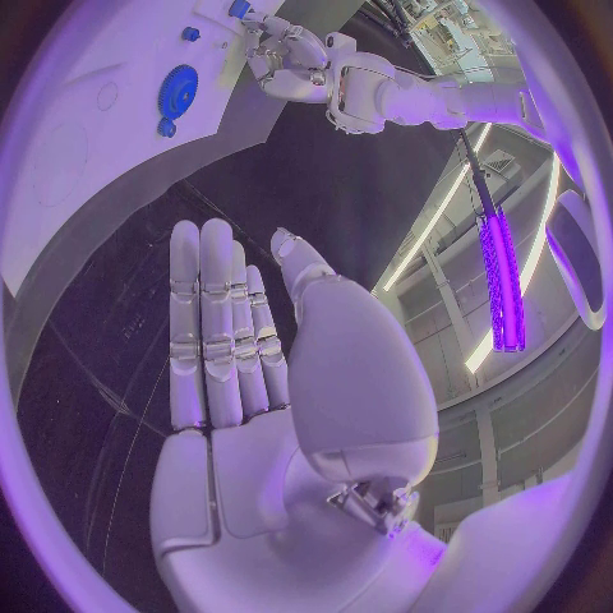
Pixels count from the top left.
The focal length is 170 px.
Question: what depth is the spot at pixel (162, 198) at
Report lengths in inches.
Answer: Around 23.6 in.

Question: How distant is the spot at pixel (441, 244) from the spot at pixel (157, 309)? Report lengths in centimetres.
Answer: Around 365.2 cm.

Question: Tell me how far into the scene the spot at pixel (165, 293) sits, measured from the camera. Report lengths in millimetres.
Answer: Around 561 mm.

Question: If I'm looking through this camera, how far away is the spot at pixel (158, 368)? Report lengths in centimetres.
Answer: Around 48.8 cm.

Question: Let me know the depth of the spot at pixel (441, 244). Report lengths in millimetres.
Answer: Around 2378 mm.

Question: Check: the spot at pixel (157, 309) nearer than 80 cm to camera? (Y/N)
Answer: Y.

